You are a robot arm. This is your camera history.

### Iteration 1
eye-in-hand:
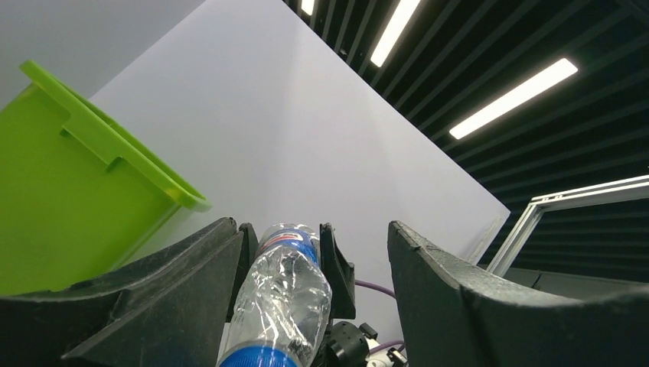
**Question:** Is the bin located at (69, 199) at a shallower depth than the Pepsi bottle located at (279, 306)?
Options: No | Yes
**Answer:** No

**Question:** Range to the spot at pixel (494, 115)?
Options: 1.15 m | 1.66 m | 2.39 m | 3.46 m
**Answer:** 2.39 m


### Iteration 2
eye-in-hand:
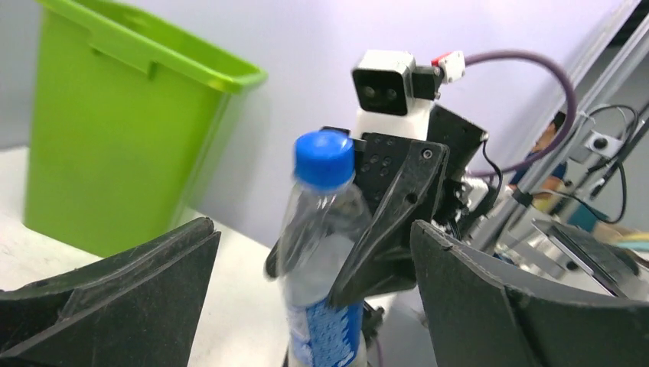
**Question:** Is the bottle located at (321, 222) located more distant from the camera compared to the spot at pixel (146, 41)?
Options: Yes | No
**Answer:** No

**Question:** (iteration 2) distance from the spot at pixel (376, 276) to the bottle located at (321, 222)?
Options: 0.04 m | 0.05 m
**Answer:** 0.05 m


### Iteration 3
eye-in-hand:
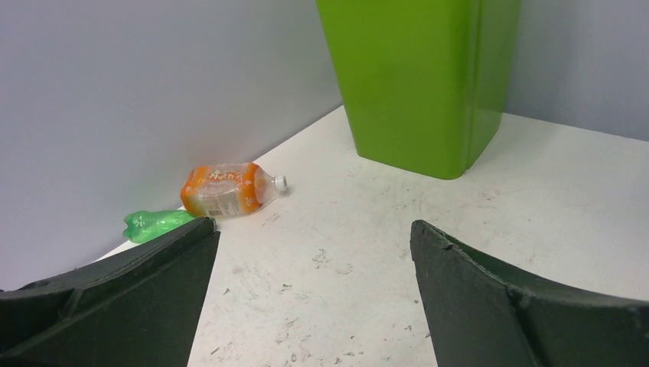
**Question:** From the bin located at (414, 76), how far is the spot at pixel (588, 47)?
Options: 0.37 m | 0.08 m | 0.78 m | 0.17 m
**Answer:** 0.37 m

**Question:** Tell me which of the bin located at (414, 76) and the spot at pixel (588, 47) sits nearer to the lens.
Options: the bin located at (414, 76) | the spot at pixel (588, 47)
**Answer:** the bin located at (414, 76)

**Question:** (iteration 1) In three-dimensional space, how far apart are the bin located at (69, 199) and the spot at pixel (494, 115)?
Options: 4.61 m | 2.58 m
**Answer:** 2.58 m


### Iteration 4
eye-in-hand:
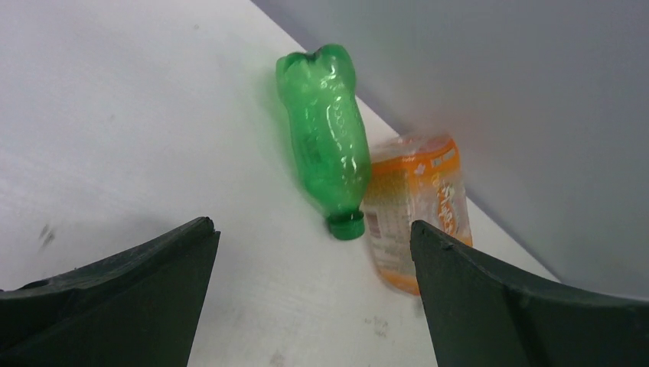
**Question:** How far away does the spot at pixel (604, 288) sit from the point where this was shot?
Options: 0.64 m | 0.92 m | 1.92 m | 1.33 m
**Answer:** 0.64 m

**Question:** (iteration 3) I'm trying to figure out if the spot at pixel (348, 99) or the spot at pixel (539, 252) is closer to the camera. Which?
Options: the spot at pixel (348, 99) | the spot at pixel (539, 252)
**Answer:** the spot at pixel (539, 252)

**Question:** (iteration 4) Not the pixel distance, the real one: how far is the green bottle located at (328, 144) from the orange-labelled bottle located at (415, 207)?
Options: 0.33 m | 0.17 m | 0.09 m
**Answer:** 0.09 m


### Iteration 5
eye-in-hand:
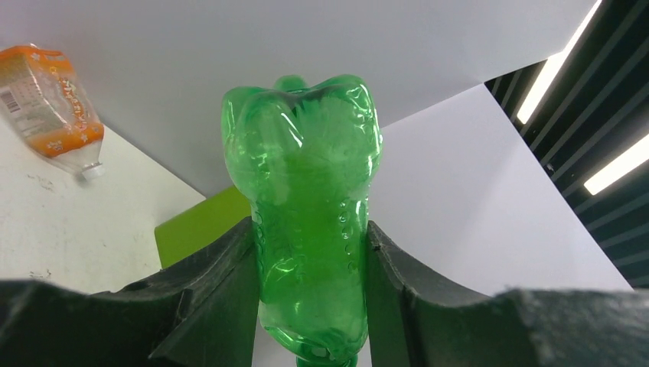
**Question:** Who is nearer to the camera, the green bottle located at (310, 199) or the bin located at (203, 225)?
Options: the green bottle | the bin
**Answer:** the green bottle

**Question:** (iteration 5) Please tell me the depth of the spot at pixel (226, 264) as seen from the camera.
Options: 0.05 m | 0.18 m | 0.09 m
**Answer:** 0.09 m

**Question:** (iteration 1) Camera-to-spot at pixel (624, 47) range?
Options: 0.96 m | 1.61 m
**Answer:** 1.61 m


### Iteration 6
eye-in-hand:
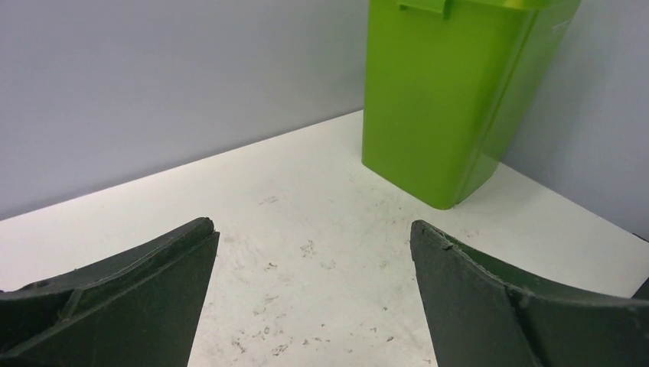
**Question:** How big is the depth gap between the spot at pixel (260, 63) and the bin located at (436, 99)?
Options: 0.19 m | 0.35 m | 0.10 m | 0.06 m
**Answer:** 0.19 m

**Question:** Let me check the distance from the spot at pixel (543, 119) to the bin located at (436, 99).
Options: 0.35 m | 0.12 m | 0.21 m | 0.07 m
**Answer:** 0.35 m

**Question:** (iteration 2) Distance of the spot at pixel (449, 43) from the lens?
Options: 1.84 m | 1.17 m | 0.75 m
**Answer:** 0.75 m

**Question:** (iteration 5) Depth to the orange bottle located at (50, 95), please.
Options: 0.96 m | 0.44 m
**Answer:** 0.44 m

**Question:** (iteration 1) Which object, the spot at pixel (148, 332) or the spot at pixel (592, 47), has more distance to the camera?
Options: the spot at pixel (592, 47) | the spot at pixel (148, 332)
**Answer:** the spot at pixel (592, 47)

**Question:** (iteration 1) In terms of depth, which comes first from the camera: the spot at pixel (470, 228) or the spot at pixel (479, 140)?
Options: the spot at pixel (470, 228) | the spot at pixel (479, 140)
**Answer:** the spot at pixel (470, 228)

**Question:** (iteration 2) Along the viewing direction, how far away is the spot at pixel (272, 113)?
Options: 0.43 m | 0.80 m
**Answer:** 0.80 m

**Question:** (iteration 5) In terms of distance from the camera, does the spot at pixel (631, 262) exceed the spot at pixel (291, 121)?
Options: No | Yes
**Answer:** Yes

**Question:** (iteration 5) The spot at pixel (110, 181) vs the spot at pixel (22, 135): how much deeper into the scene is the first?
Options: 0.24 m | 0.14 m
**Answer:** 0.14 m

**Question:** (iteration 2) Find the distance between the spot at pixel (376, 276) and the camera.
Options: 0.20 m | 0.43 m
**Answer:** 0.20 m

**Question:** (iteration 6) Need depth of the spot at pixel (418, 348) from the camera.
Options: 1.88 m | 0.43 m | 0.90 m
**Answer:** 0.43 m

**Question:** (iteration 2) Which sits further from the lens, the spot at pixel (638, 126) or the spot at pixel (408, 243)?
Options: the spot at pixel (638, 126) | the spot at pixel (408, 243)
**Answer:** the spot at pixel (638, 126)

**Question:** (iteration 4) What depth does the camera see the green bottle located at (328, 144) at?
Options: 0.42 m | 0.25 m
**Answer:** 0.25 m

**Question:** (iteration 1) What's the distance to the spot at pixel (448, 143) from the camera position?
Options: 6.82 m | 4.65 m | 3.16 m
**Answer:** 3.16 m

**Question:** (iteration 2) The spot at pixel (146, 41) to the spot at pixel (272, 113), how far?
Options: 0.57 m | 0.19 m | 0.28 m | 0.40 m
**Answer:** 0.40 m

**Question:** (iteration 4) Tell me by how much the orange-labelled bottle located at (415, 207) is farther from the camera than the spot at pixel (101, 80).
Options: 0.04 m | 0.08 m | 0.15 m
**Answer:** 0.08 m

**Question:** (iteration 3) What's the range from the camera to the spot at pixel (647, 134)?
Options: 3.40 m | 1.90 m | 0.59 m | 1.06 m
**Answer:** 0.59 m

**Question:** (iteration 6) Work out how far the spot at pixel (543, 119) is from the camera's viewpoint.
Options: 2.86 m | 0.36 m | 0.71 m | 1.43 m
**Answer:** 0.71 m

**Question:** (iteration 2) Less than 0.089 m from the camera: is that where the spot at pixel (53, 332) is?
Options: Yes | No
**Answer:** Yes

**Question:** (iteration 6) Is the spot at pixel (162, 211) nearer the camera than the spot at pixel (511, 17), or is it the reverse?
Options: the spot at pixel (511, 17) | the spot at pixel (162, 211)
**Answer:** the spot at pixel (511, 17)

